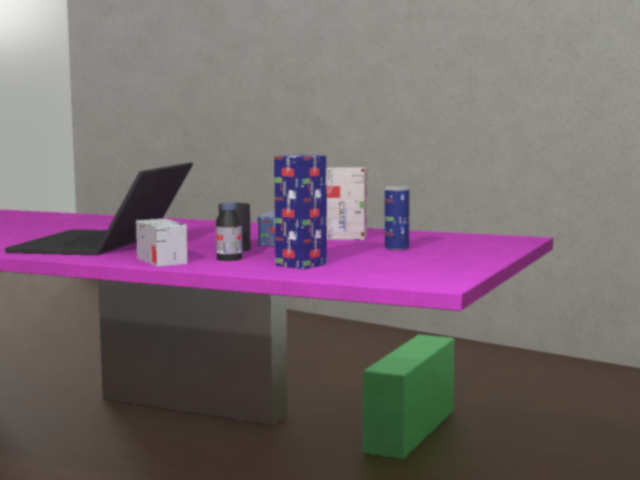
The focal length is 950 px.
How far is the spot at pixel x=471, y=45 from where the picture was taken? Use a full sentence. The depth at the spot at pixel x=471, y=45 is 4.85 meters.
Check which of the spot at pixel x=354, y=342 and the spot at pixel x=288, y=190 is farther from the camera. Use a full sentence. Of the spot at pixel x=354, y=342 and the spot at pixel x=288, y=190, the more remote from the camera is the spot at pixel x=354, y=342.
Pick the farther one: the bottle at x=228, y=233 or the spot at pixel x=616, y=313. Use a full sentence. Of the bottle at x=228, y=233 and the spot at pixel x=616, y=313, the more remote from the camera is the spot at pixel x=616, y=313.
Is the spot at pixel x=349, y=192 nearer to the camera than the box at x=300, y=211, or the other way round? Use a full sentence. Weighing the box at x=300, y=211 against the spot at pixel x=349, y=192 for camera distance, the nearer is the box at x=300, y=211.
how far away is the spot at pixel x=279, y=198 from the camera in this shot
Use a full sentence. From where the picture was taken, the spot at pixel x=279, y=198 is about 1.81 meters away.
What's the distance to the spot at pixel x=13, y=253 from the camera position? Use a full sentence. The spot at pixel x=13, y=253 lies at roughly 2.02 meters from the camera.
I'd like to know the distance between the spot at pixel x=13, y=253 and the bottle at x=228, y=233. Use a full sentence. The direct distance between the spot at pixel x=13, y=253 and the bottle at x=228, y=233 works out to 0.49 meters.
